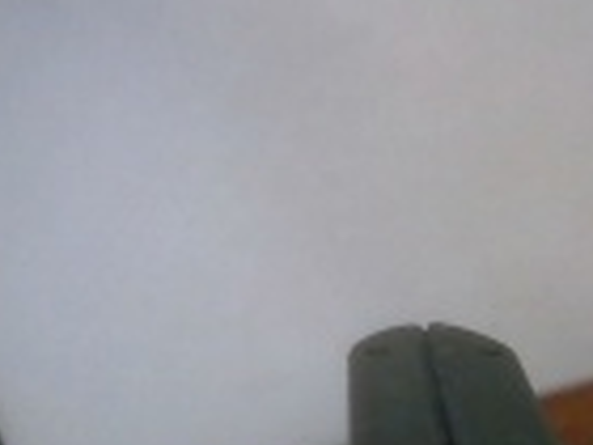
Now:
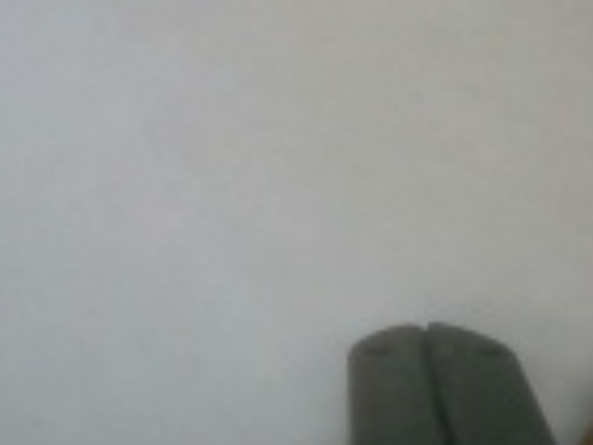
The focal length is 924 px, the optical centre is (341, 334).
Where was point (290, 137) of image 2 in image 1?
out of view
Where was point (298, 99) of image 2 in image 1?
hidden
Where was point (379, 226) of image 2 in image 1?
out of view
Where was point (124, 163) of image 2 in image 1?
out of view
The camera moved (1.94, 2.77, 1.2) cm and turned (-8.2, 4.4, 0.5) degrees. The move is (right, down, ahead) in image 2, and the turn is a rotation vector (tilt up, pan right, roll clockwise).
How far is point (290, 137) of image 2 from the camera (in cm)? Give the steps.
In image 1: out of view, so can't triangulate
Depth by eye ≈ 12.8 cm
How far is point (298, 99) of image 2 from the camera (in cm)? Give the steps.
In image 1: hidden, so can't triangulate
Depth by eye ≈ 12.9 cm
